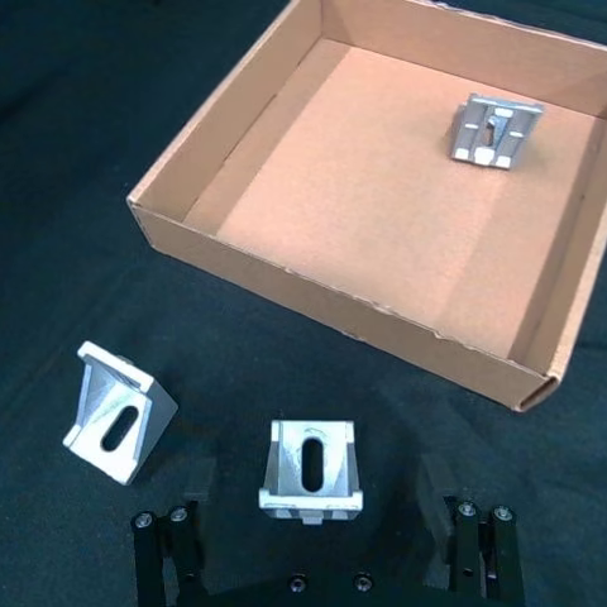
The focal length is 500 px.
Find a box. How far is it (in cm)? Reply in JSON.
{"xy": [382, 202], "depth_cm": 27.2}
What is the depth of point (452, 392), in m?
0.22
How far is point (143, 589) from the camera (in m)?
0.12
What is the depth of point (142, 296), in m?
0.26
